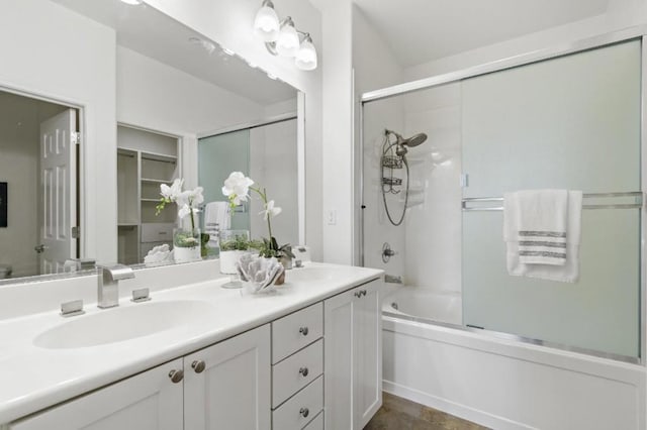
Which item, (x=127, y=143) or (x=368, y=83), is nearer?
(x=127, y=143)

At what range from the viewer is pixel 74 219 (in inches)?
41.4

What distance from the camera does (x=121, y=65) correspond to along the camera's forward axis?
117cm

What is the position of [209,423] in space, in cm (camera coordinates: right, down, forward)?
(-29, 52, 79)

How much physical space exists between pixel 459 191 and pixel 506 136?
3.18 feet

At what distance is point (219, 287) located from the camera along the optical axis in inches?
52.2

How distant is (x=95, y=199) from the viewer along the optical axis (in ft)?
3.63

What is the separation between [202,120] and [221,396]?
118 cm

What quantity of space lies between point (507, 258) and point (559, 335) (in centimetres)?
46

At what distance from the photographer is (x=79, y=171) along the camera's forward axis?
107 cm

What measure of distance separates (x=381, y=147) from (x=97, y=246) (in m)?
2.07

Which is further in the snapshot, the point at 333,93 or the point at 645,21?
the point at 333,93

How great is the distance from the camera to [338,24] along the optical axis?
2180mm

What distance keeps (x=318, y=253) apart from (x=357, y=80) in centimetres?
126

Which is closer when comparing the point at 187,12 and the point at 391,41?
the point at 187,12

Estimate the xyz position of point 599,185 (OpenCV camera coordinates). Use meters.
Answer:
(1.38, -0.15, 1.58)

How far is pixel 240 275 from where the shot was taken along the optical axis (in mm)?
1191

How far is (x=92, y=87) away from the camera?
1095 millimetres

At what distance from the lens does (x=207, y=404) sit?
2.59 feet

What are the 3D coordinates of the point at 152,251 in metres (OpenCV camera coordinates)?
(-0.69, 0.15, 1.28)

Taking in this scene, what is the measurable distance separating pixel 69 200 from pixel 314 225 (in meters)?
1.39

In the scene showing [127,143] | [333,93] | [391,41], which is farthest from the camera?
[391,41]

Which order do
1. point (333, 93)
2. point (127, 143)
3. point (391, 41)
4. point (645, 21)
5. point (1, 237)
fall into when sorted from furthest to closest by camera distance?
point (391, 41) > point (333, 93) > point (645, 21) > point (127, 143) > point (1, 237)
